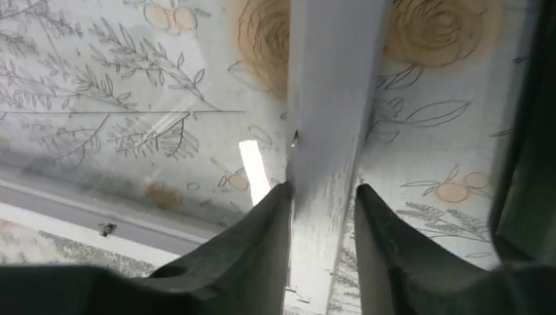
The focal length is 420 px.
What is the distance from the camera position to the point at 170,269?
79 mm

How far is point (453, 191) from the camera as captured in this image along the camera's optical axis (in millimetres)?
150

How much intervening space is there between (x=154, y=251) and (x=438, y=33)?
6.62 inches

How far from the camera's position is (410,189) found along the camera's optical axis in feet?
0.512

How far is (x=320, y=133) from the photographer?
0.424 feet

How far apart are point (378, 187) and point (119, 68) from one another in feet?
0.355

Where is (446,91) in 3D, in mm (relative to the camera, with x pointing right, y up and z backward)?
(51, 20, -123)

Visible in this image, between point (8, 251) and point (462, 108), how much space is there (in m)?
0.346

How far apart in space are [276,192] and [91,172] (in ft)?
0.422

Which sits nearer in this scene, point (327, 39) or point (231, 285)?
point (231, 285)

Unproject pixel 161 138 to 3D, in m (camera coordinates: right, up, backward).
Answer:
(-0.049, 0.008, -0.185)

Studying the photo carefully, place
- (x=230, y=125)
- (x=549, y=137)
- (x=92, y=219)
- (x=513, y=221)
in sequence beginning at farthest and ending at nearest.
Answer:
1. (x=92, y=219)
2. (x=230, y=125)
3. (x=513, y=221)
4. (x=549, y=137)

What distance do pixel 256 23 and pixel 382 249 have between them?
0.079m

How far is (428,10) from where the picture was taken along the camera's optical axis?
10.8cm

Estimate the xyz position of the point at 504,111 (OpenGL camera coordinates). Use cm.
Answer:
(6.9, 1.4, -12.0)

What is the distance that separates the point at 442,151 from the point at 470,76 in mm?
31

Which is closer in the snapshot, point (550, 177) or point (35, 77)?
point (550, 177)

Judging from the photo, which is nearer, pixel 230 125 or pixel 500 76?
pixel 500 76

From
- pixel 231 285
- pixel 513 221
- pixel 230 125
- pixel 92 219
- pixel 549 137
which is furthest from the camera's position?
pixel 92 219

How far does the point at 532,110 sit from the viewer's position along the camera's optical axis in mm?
101

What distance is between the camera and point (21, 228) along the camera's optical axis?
0.982ft

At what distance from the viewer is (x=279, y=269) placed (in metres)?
0.116

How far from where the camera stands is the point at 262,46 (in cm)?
13.5
